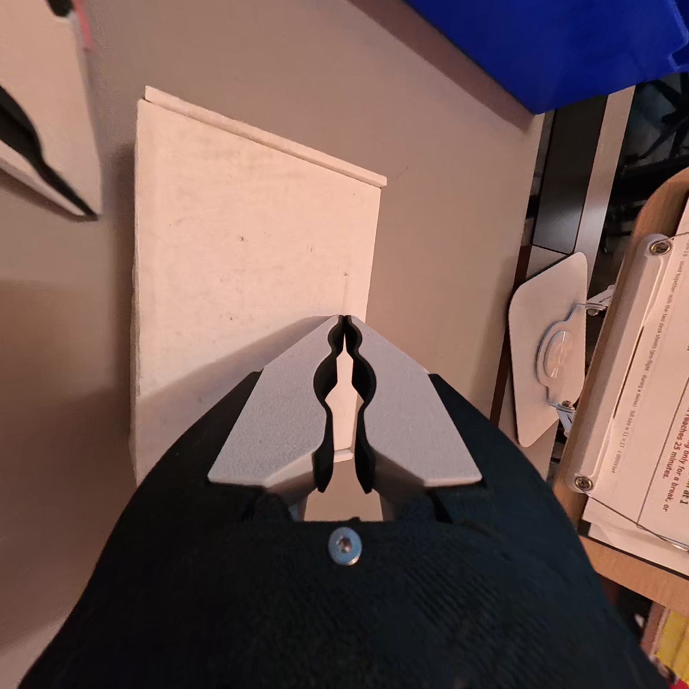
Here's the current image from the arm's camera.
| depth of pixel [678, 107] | 175.0 centimetres. |
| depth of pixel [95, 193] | 12.1 centimetres. |
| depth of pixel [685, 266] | 21.3 centimetres. |
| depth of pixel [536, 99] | 25.0 centimetres. |
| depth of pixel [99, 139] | 13.1 centimetres. |
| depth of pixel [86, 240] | 13.5 centimetres. |
